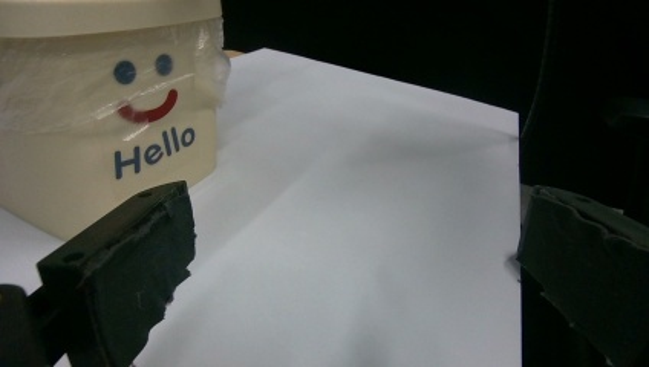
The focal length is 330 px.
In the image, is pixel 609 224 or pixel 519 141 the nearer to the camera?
pixel 609 224

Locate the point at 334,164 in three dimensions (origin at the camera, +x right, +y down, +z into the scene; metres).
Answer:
(0.010, -0.020, 0.343)

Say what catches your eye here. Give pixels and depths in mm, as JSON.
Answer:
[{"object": "bin", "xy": [107, 130], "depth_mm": 196}]

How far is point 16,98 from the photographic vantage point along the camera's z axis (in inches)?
6.47

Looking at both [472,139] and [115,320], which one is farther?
[472,139]

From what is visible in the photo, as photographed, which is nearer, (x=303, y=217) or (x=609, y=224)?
(x=609, y=224)

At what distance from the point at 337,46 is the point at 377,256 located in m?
0.808

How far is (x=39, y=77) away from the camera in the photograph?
0.530ft

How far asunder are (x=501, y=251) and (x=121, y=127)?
286 mm

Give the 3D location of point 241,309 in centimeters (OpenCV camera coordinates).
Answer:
(-4.9, 7.4, 19.5)

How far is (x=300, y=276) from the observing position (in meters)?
0.220

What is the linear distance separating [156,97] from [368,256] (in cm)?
18.2

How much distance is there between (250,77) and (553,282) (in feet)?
1.724

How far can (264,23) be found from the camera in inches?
39.78

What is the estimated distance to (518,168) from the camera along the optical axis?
38.4cm

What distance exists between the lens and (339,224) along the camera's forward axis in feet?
0.880

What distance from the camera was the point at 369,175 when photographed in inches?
13.17

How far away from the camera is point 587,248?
2.75 inches
